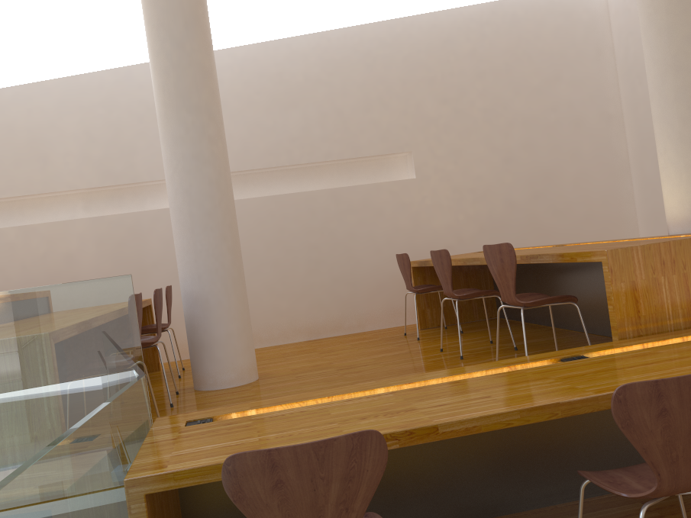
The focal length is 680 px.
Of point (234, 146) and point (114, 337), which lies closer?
point (114, 337)

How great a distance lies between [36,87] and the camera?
5937 mm

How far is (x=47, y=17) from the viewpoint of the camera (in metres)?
6.08

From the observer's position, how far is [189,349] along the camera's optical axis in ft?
14.5

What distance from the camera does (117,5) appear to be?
6.05 m

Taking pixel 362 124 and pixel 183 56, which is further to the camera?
pixel 362 124

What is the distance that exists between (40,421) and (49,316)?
0.38 meters

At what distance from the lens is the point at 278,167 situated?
6337 millimetres

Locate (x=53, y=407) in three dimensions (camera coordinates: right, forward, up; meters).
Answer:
(-1.05, 2.43, -0.54)

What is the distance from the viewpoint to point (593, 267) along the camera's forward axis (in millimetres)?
4360

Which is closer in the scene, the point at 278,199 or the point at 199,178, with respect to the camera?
the point at 199,178

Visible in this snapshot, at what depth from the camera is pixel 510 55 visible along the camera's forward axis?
6.68 meters

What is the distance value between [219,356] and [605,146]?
4.60 meters

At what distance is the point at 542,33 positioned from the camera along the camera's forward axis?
6738 mm

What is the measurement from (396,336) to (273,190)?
1896mm

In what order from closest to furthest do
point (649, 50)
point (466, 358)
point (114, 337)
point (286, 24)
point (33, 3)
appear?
point (114, 337) → point (649, 50) → point (466, 358) → point (33, 3) → point (286, 24)

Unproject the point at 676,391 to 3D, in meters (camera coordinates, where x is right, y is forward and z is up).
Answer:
(0.83, 1.71, -0.33)

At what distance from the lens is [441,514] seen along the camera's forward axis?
8.70ft

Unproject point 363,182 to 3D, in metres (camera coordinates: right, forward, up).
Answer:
(0.17, 6.64, 0.75)

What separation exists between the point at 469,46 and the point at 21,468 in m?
6.10

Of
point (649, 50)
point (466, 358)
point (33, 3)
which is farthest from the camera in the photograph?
point (33, 3)

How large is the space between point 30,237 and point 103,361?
395 cm

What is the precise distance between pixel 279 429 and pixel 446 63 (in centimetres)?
524
